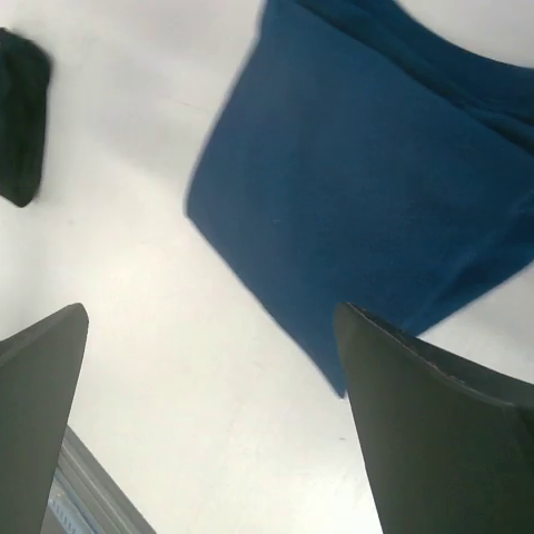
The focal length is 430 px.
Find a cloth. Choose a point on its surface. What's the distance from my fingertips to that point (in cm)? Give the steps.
Where the fingertips would meet: pixel (216, 312), depth ≈ 14.9 cm
Cloth: pixel (381, 167), depth ≈ 28.0 cm
Forward = object depth - fingertip depth = 28.0 - 14.9 = 13.1 cm
Right of the fingertips ≈ 10.4 cm
Down from the fingertips ≈ -7.8 cm
Total distance = √(forward² + right² + down²) = √(13.1² + 10.4² + (-7.8)²) = 18.5 cm
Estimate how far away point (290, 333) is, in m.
0.335
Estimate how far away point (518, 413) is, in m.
0.063
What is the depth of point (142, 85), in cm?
42.4
